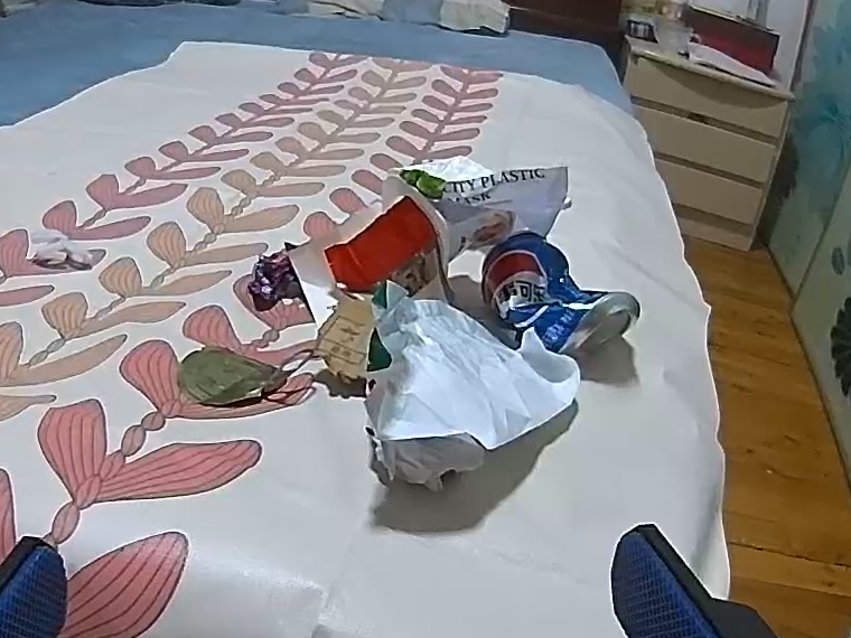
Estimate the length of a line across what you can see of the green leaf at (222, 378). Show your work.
True span ≈ 5.6 cm
Endpoints: (177, 371), (279, 388)
Apparent span = √((279 - 177)² + (388 - 371)²) = 103 px
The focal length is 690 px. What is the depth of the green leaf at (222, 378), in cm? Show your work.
Distance from the camera = focal length × true span / apparent span = 690 × 5.6 / 103 = 37.5 cm
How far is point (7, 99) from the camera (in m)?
0.986
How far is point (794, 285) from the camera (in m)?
1.574
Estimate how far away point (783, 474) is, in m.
1.077
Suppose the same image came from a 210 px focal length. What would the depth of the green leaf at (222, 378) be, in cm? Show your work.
Distance from the camera = focal length × true span / apparent span = 210 × 5.6 / 103 = 11.4 cm
